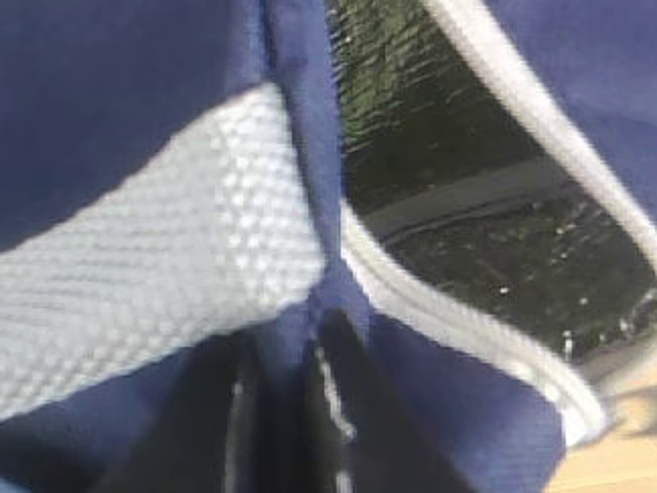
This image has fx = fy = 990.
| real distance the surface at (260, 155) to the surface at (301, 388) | 2.4 centimetres |
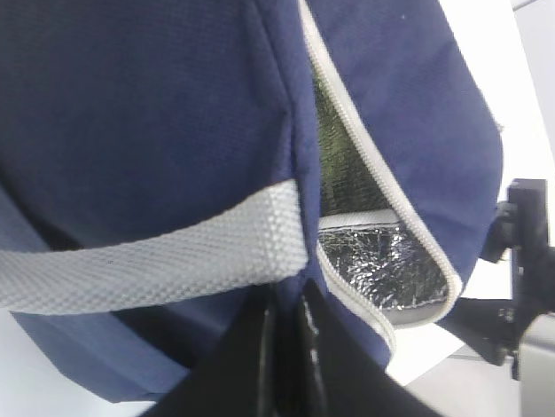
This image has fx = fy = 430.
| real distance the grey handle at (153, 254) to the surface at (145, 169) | 2.1 centimetres |
